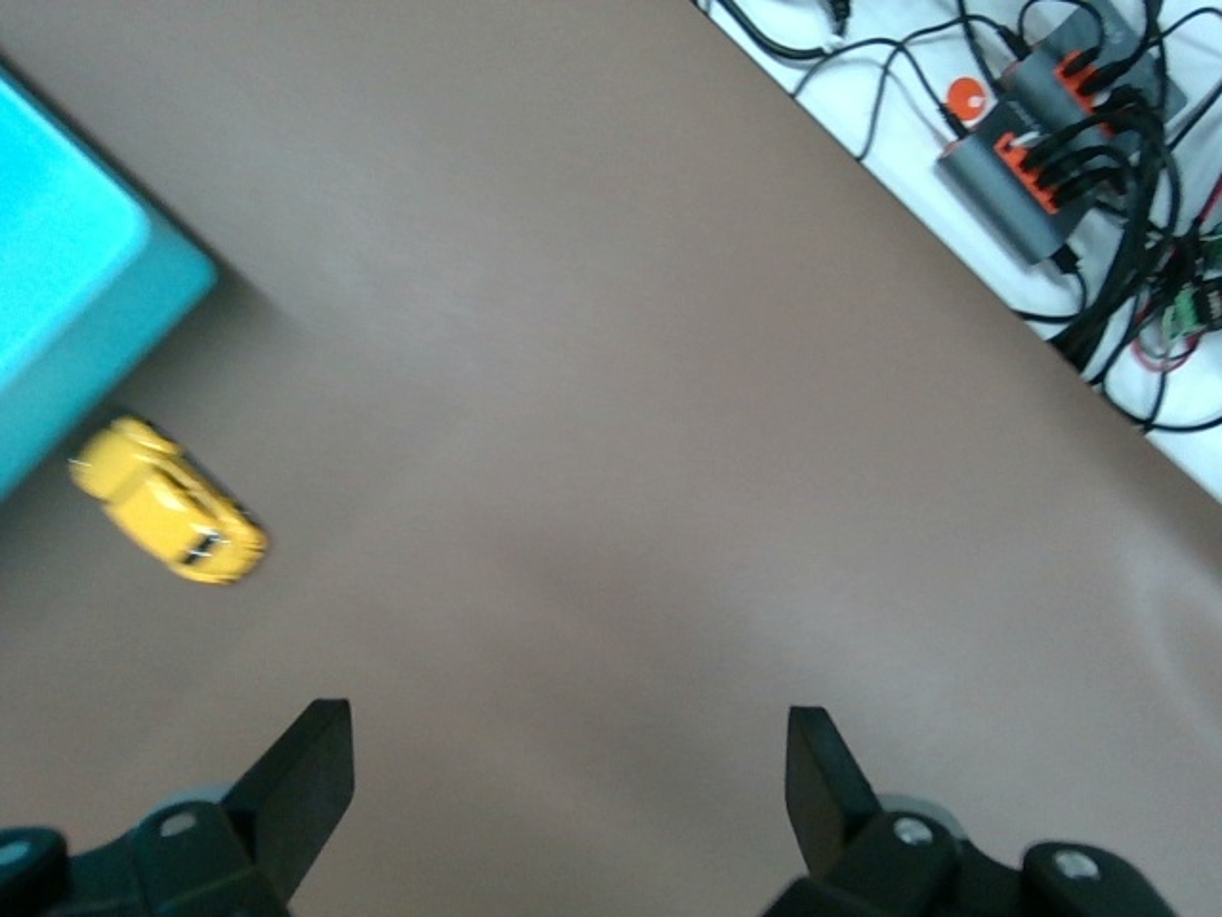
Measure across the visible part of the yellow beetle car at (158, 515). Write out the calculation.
True size: about 5.0 cm
Edges: (135, 539), (202, 472)
Size in pixels = sqrt((202 - 135)^2 + (539 - 472)^2) = 95 px
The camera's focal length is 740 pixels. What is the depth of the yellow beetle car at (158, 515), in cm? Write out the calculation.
Distance = focal length * true size / size in pixels = 740 * 5.0 / 95 = 38.9 cm
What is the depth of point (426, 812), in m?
0.457
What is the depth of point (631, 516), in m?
0.462
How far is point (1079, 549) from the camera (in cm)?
49.7
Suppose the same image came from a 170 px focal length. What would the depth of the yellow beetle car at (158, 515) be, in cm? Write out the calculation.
Distance = focal length * true size / size in pixels = 170 * 5.0 / 95 = 8.9 cm
